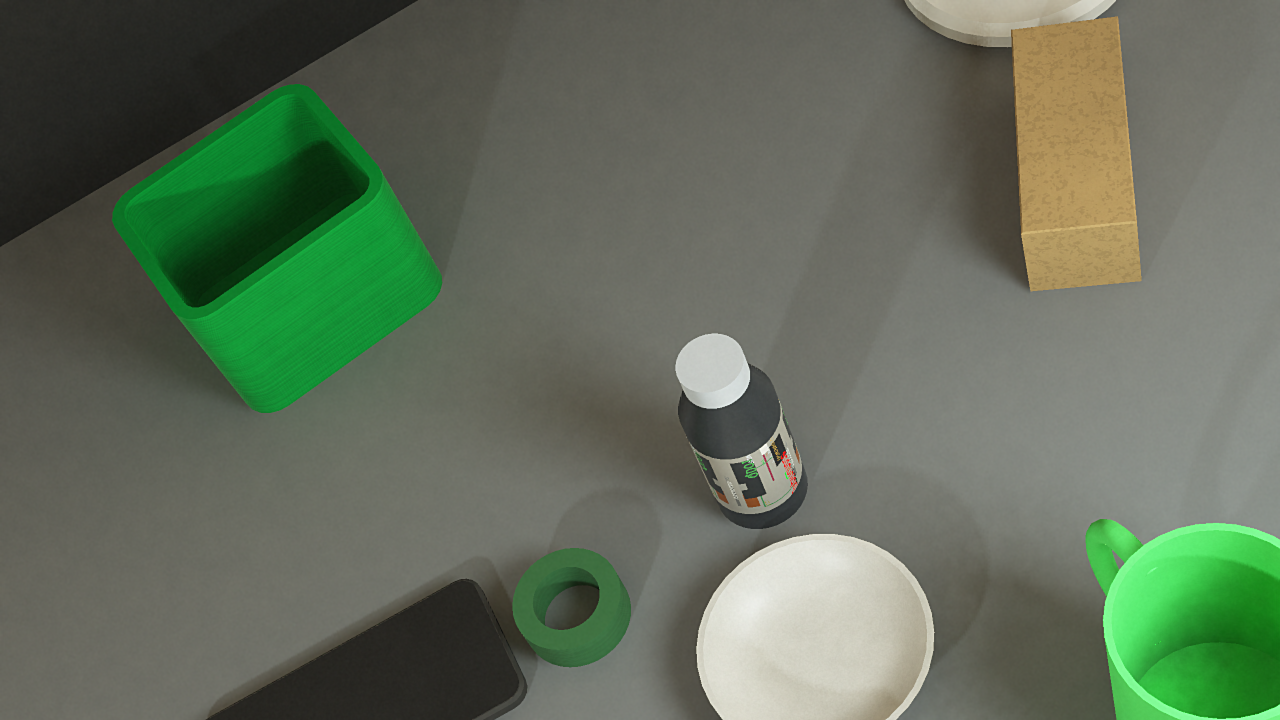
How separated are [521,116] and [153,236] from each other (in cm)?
21.3

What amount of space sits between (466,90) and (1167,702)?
532 millimetres

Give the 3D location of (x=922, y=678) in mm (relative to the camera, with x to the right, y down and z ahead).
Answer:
(119, 135, 817)

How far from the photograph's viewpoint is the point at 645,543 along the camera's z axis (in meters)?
0.91

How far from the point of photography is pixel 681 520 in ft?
3.00

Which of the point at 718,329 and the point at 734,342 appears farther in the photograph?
the point at 718,329

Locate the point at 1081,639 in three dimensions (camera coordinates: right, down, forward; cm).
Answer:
(19.0, 12.0, 83.1)

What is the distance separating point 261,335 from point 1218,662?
18.99 inches

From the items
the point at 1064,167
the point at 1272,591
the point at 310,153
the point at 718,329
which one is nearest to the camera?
the point at 1272,591

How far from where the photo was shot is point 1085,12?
3.297 ft

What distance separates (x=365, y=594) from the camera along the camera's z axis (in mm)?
938

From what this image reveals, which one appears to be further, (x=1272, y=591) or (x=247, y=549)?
(x=247, y=549)

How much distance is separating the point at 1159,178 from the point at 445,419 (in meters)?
0.38

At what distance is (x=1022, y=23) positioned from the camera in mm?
1007

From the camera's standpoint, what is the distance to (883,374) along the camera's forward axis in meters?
0.93

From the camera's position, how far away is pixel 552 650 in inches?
34.43

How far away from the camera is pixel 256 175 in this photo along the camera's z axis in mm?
1040
